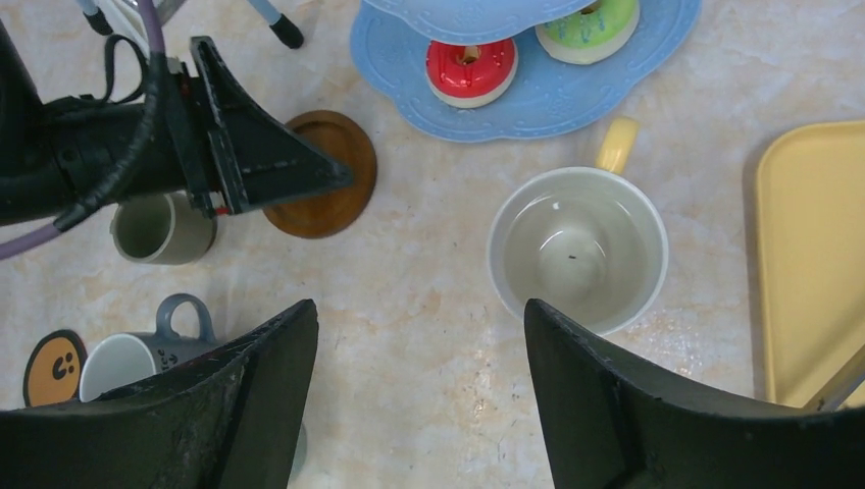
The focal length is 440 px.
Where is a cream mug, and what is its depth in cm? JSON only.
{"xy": [577, 247], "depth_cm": 30.7}
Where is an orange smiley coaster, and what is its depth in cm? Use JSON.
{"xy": [52, 374], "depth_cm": 42.9}
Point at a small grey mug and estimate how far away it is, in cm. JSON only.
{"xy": [134, 356], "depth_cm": 30.4}
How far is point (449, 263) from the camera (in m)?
0.332
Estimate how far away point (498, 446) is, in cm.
30.4
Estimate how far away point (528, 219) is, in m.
0.230
